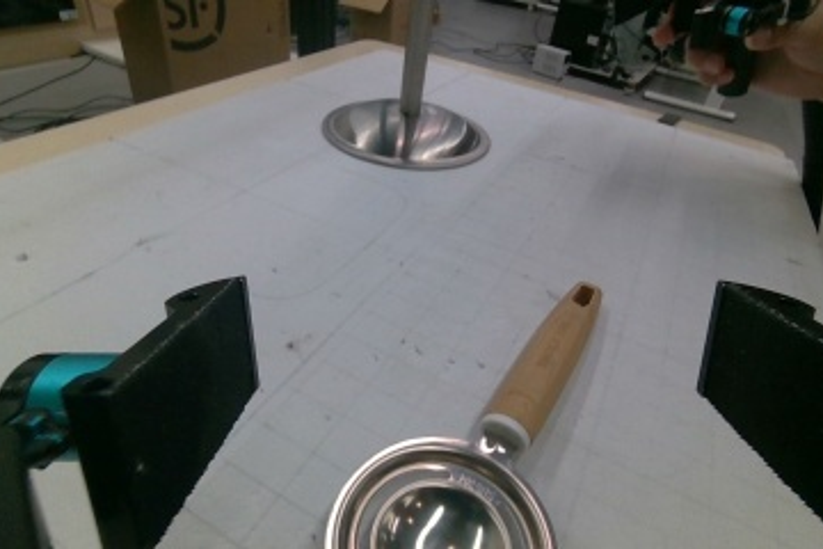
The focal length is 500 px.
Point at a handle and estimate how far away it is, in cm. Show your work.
Location: (536, 378)
Edge pixels: (524, 350), (569, 376)
Apparent span = √((569 - 524)² + (376 - 350)²) = 52 px
Physical span ≈ 2.3 cm
Distance from the camera = focal length · physical span / apparent span = 500 · 2.3 / 52 = 22.1 cm
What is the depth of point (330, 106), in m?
0.472
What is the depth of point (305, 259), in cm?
28.2
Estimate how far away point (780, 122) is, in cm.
298.7
